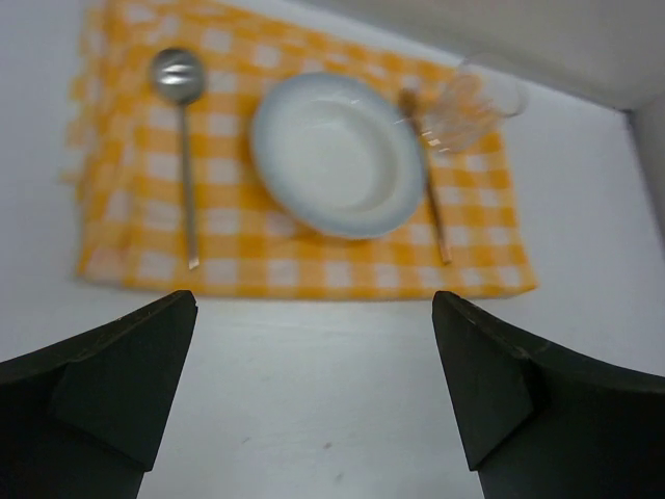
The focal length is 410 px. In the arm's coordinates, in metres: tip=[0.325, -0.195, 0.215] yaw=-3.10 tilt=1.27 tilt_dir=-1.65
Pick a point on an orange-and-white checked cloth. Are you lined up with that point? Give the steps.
Orange-and-white checked cloth: at (257, 254)
Going straight down, the gripper lands at: (236, 359)
Offset right in the picture ≈ 0.008 m
Offset up in the picture ≈ 0.087 m
Picture right, in the arm's axes = (cos(yaw), sin(yaw)) = (cos(-3.10), sin(-3.10)) = (-0.999, -0.042)
Picture up, in the arm's axes = (-sin(yaw), cos(yaw)) = (0.042, -0.999)
Move = offset right × picture right + offset up × picture up = 0.008 × (-0.999, -0.042) + 0.087 × (0.042, -0.999) = (-0.004, -0.087) m
Goal = tip + move = (0.325, -0.195) + (-0.004, -0.087) = (0.321, -0.282) m
Distance to move = √((-0.004)² + (-0.087)²) = 0.087 m
Lined up (within 0.02 m)? 0.087 ≥ 0.02, so no
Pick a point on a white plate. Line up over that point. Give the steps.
White plate: at (338, 156)
Going straight down, the gripper lands at: (236, 359)
Offset right in the picture ≈ 0.084 m
Offset up in the picture ≈ 0.204 m
Picture right, in the arm's axes = (cos(yaw), sin(yaw)) = (cos(-3.10), sin(-3.10)) = (-0.999, -0.042)
Picture up, in the arm's axes = (-sin(yaw), cos(yaw)) = (0.042, -0.999)
Move = offset right × picture right + offset up × picture up = 0.084 × (-0.999, -0.042) + 0.204 × (0.042, -0.999) = (-0.075, -0.207) m
Goal = tip + move = (0.325, -0.195) + (-0.075, -0.207) = (0.250, -0.402) m
Distance to move = √((-0.075)² + (-0.207)²) = 0.220 m
Already lined up (within 0.02 m)? 0.220 ≥ 0.02, so no
